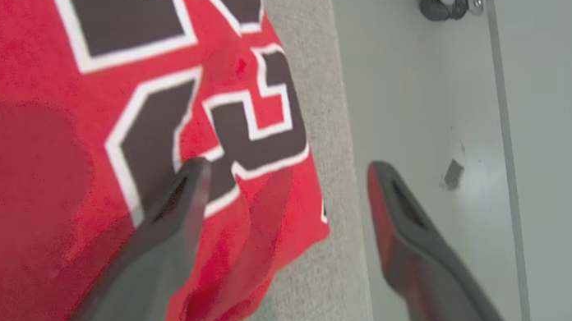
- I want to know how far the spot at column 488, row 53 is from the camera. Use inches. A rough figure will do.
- 33 in
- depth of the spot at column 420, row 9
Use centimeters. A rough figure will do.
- 77 cm
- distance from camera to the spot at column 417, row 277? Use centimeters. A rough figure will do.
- 7 cm
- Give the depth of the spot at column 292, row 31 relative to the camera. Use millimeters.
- 224 mm
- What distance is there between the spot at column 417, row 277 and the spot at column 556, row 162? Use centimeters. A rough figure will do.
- 80 cm
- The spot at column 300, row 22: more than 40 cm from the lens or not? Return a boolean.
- false
